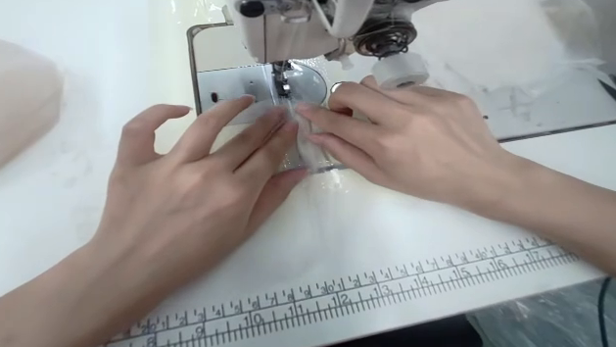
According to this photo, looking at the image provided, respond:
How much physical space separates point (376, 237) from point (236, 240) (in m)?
0.091

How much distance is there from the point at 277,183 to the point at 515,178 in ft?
0.451

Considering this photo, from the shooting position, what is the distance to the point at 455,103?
178 mm

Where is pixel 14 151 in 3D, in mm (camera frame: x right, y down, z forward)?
(-191, -18, 201)

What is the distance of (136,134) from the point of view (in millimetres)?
155

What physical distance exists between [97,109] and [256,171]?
148mm

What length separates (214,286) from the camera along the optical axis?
0.697ft

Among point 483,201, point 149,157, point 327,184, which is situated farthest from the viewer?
point 327,184

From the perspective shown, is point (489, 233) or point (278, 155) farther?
point (489, 233)

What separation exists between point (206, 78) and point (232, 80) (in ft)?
0.069

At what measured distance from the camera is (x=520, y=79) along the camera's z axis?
247mm

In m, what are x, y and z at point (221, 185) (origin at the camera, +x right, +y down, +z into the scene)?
(-0.044, 0.007, 0.164)

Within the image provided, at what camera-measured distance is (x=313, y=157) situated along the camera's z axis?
222 millimetres

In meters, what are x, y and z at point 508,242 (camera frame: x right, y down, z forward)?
(0.131, 0.057, 0.229)

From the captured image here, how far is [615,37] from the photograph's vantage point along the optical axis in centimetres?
22.7

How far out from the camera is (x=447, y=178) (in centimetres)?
18.3

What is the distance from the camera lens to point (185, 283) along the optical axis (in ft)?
0.592

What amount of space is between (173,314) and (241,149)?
0.128 m

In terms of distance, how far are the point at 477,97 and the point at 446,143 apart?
4.37 inches

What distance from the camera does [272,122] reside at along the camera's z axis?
8.43 inches

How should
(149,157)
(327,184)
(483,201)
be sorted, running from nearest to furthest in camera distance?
(149,157) < (483,201) < (327,184)

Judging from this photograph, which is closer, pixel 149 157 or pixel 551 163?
pixel 149 157
